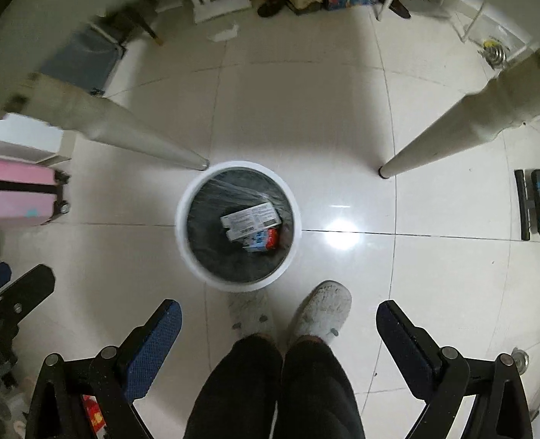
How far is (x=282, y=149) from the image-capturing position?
25.43 inches

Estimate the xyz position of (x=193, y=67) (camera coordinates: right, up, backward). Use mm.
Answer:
(-277, 550, -685)

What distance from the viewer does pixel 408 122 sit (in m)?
0.596

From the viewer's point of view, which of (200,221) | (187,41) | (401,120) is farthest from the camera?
(187,41)

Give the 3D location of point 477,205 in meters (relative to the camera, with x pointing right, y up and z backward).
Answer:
(0.699, 0.062, -0.563)

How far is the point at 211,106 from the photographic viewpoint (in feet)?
2.213

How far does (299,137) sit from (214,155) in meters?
0.254

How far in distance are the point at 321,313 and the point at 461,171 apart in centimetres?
64.3

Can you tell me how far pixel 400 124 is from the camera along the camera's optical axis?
0.599 m

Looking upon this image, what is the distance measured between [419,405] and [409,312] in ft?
1.686

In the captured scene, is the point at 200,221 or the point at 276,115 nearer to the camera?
the point at 200,221

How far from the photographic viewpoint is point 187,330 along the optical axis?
68.1 centimetres

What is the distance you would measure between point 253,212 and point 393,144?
18.05 inches

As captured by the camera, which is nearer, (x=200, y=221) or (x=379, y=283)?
(x=200, y=221)

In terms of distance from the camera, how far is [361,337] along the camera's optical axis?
2.030 feet

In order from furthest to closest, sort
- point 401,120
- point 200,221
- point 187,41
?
point 187,41 > point 401,120 > point 200,221

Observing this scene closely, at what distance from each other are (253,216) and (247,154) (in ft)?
0.739

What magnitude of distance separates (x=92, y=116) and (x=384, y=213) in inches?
27.05

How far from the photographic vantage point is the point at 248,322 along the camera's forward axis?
1.959 ft

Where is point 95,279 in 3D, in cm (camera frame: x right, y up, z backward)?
(-70.8, -22.7, -73.4)

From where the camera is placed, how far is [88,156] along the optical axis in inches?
29.11

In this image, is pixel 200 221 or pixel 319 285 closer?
pixel 200 221

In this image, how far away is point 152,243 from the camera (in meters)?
0.691
